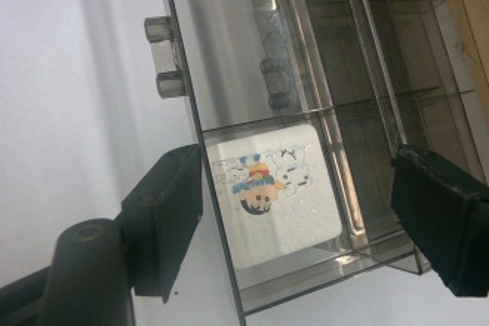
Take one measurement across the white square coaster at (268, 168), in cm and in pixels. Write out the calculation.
Real size ≈ 5.6 cm
Edges: (261, 134), (289, 252)
Size in pixels = √((289 - 261)² + (252 - 134)²) = 121 px
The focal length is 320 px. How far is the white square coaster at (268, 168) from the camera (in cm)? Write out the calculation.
Distance from the camera = focal length × real size / size in pixels = 320 × 5.6 / 121 = 14.8 cm
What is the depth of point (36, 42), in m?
0.197
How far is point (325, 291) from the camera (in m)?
0.229
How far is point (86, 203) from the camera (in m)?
0.191
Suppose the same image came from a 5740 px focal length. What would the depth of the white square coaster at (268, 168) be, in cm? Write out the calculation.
Distance from the camera = focal length × real size / size in pixels = 5740 × 5.6 / 121 = 265.7 cm
